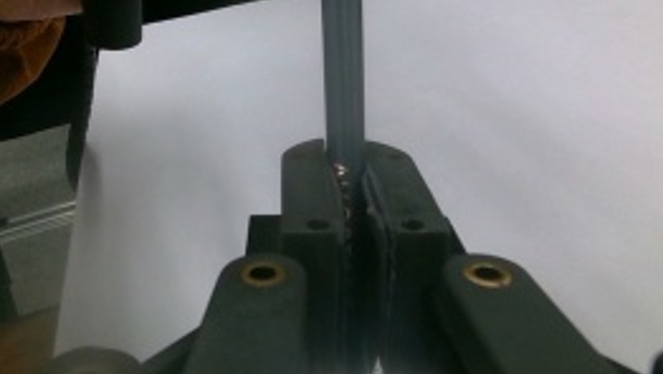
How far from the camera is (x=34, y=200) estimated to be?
1.403 meters

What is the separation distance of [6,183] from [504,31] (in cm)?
150.4

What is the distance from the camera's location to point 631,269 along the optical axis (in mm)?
237

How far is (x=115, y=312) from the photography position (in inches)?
9.73

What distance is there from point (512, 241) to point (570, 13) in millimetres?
251

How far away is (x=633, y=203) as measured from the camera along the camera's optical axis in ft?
0.873

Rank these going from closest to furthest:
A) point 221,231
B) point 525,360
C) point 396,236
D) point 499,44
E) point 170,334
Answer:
point 525,360 < point 396,236 < point 170,334 < point 221,231 < point 499,44

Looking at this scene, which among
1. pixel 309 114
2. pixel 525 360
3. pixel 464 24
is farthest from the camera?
pixel 464 24

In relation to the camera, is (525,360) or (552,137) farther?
(552,137)

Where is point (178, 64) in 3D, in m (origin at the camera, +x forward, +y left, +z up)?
(0.439, 0.126, 0.101)

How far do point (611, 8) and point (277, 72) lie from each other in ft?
0.846

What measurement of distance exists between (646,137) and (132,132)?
309mm

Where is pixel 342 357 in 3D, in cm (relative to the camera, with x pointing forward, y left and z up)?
(8.9, -0.2, -2.7)

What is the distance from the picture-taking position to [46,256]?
48.72 inches

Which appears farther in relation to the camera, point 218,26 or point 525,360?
point 218,26

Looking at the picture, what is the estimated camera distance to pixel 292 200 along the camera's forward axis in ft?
0.288

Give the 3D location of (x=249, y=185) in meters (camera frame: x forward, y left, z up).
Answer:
(0.307, 0.047, 0.001)

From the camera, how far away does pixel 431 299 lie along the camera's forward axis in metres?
0.078

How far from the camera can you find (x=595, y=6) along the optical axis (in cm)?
42.9

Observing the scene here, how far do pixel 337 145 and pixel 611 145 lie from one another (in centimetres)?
24.3

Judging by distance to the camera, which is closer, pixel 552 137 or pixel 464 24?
pixel 552 137

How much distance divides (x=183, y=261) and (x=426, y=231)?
21.0 cm

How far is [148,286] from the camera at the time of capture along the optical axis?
25.8 centimetres
